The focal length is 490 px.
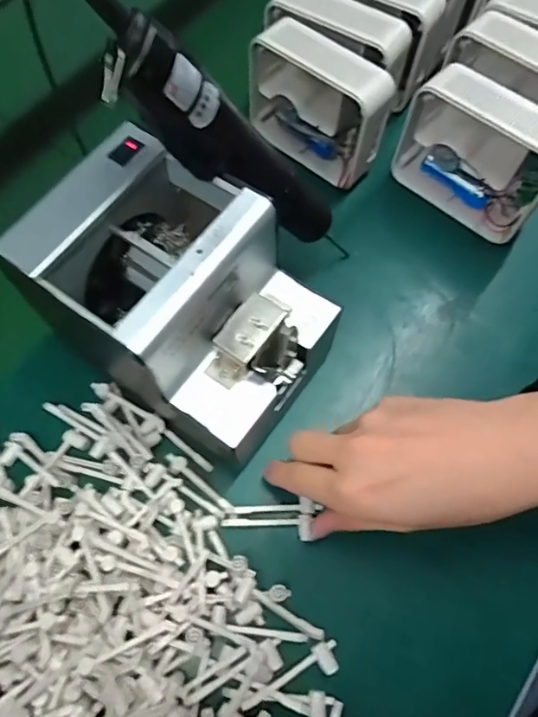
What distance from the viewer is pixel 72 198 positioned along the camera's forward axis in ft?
0.95

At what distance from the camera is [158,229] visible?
356 mm

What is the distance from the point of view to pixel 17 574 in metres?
0.31

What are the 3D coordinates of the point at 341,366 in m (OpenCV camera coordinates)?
(0.056, 0.008, 0.407)

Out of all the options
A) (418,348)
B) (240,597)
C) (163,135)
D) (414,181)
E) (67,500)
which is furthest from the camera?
(414,181)

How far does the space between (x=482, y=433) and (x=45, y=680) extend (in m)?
0.31

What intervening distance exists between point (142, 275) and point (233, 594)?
0.22 metres

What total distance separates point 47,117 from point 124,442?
37.7cm

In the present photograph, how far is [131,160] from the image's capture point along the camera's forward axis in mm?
304

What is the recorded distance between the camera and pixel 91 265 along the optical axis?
0.31 meters

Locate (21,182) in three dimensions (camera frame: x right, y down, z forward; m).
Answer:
(-0.297, -0.205, 0.568)

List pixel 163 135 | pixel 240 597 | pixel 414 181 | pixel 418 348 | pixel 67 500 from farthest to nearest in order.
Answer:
pixel 414 181, pixel 418 348, pixel 67 500, pixel 240 597, pixel 163 135

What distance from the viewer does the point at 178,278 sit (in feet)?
0.89

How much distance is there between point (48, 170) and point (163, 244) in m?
0.31

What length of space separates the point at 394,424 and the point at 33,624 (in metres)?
0.26

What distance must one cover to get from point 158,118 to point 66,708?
34.9 centimetres

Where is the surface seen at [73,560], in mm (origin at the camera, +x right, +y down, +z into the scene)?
(-137, 140, 322)

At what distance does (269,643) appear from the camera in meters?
0.32

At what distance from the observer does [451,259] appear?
45.4 cm

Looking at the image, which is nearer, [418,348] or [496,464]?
[496,464]

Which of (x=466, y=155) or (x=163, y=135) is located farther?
(x=466, y=155)

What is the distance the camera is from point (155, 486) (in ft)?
1.18
